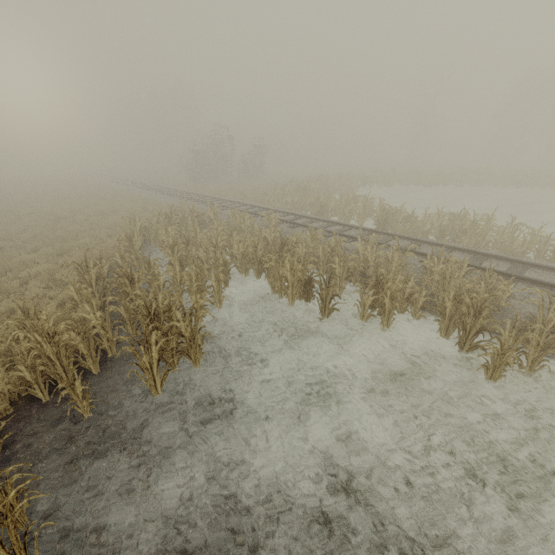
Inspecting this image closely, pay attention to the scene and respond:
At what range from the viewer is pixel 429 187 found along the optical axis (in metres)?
31.3

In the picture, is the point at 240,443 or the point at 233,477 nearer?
the point at 233,477

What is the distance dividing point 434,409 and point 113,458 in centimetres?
628

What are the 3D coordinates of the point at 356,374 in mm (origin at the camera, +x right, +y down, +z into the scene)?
(1919, 2338, 6711)

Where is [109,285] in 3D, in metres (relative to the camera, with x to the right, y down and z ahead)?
(-6.19, 0.30, 10.23)

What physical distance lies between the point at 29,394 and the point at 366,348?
26.8 ft

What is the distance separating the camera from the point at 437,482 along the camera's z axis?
4.55 m

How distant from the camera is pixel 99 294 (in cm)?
948

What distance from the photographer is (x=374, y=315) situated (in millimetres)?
8156

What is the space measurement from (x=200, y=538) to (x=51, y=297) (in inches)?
392

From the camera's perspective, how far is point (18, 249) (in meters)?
15.3

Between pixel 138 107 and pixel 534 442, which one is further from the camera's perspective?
pixel 138 107

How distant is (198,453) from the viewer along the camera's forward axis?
197 inches

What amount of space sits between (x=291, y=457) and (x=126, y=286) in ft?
21.2

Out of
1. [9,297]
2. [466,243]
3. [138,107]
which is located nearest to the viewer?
[9,297]

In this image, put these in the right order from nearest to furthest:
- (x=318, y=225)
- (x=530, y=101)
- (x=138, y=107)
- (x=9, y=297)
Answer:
(x=9, y=297) → (x=318, y=225) → (x=530, y=101) → (x=138, y=107)

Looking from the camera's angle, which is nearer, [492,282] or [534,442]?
[534,442]

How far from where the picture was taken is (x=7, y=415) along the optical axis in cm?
576

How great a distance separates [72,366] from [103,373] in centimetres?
69

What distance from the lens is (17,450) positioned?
16.7 feet

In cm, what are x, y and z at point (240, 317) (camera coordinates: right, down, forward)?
(-119, 130, 895)
